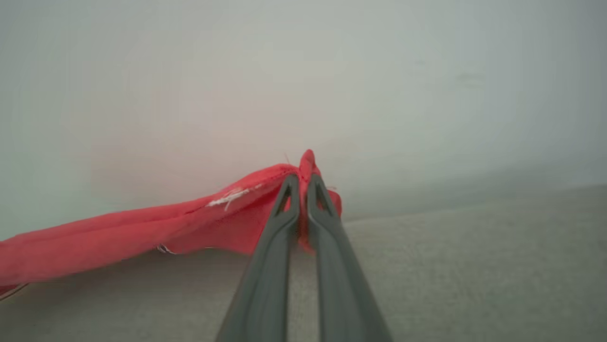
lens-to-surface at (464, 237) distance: 189 millimetres
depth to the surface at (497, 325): 132 millimetres
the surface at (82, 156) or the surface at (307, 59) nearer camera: the surface at (307, 59)
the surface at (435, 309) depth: 148 millimetres
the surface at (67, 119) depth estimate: 307 millimetres
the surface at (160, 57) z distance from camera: 255 millimetres
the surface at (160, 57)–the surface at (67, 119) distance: 183 millimetres
